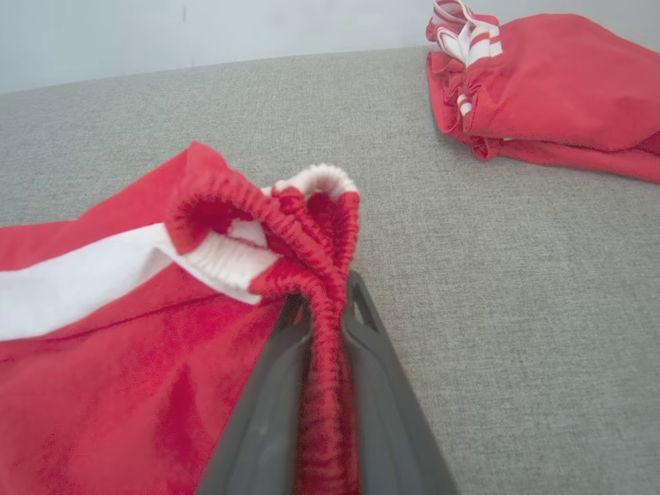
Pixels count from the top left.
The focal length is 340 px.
Estimate depth: the surface at x=490, y=306.

That's 14.8 cm.

What's the range from the camera to the surface at x=63, y=93?

The surface at x=63, y=93 sits about 32.4 cm away.

Give me the depth of the surface at x=296, y=149.

Depth: 22.3 cm.

Give me the depth of the surface at x=637, y=115.

Roughly 18.2 cm from the viewpoint.

The surface at x=548, y=155: more than 30 cm from the lens or not? (Y/N)

N.

